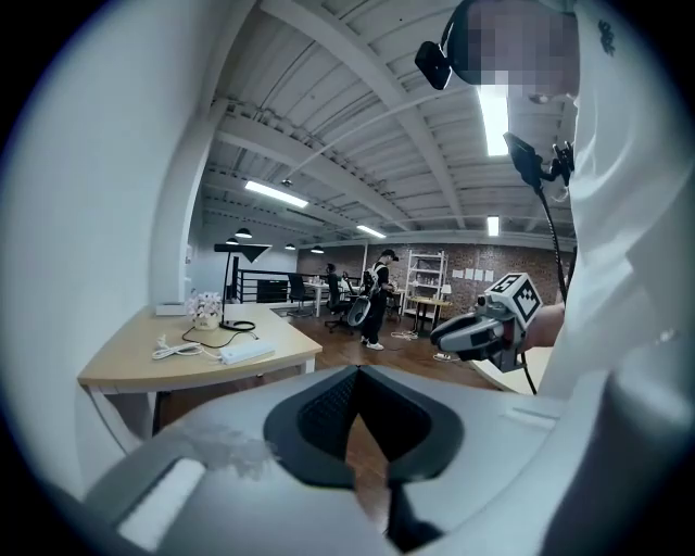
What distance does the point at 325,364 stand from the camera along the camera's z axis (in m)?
1.83

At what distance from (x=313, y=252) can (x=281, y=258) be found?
1081mm

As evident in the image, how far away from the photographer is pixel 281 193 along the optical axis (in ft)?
8.12

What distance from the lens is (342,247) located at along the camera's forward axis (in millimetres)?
5330

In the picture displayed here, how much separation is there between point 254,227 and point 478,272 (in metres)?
6.56

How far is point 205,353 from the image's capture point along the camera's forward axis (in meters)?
0.49

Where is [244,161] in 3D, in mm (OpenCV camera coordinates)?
(-1926, -2176, 2300)

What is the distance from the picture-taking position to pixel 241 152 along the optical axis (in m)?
2.06

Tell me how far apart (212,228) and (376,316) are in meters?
5.65

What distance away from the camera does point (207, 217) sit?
4.11 meters

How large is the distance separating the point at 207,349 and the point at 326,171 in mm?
2675

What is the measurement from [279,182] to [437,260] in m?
4.15

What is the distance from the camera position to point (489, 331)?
0.20 metres

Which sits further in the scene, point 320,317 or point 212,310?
point 320,317

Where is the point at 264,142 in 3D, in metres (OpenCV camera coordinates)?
(-1.097, -1.757, 1.587)

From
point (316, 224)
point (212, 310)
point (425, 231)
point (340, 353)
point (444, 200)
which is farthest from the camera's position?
point (316, 224)

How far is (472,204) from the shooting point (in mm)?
2681

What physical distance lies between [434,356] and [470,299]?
2.39 m

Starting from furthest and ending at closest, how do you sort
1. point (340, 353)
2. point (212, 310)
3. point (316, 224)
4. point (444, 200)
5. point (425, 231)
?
1. point (316, 224)
2. point (425, 231)
3. point (444, 200)
4. point (340, 353)
5. point (212, 310)

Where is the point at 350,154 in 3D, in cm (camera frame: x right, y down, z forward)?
(-0.6, -193.3, 216.4)

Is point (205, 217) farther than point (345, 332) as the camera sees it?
Yes

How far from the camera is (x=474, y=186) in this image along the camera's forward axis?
2.16 meters
